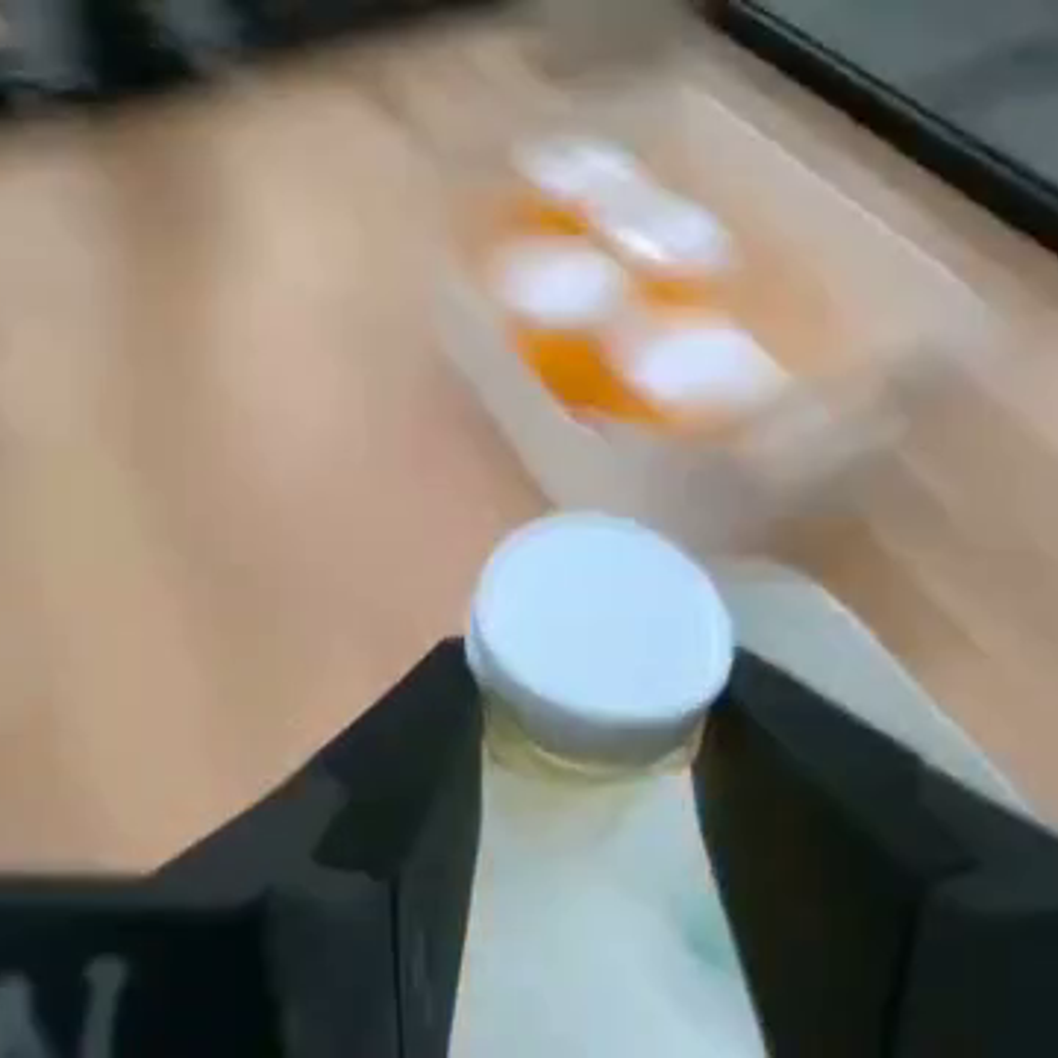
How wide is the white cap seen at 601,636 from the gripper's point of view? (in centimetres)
2.5
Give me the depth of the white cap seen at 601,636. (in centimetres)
9.2
